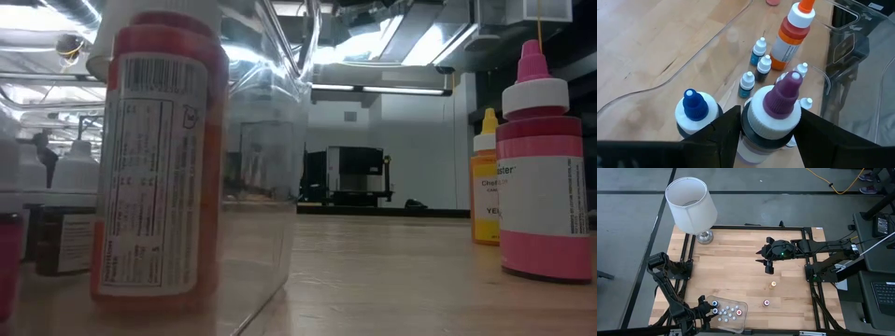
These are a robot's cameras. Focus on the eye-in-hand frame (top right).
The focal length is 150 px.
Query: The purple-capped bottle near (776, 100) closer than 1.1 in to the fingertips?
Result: No
